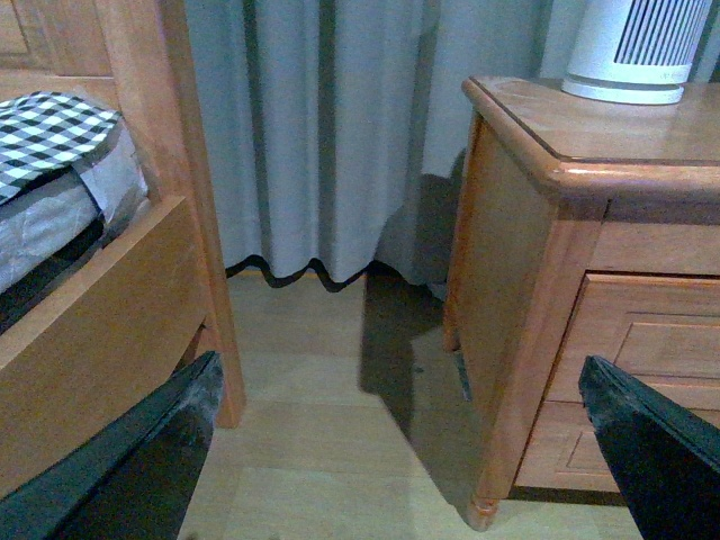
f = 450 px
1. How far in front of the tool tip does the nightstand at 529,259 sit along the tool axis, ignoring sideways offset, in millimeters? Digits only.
270
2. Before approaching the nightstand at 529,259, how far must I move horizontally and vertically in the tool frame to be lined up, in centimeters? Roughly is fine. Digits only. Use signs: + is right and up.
14, -11
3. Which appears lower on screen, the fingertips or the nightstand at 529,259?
the fingertips
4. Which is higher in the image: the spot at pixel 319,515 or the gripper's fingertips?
the gripper's fingertips
